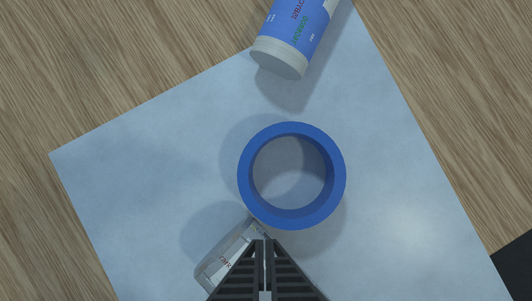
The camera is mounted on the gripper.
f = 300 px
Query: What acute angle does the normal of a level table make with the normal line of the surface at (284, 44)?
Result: 5°.
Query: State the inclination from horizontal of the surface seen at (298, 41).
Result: 26°.
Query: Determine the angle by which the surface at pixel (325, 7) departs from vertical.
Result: 42°.
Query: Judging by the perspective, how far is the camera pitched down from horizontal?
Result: 87°.
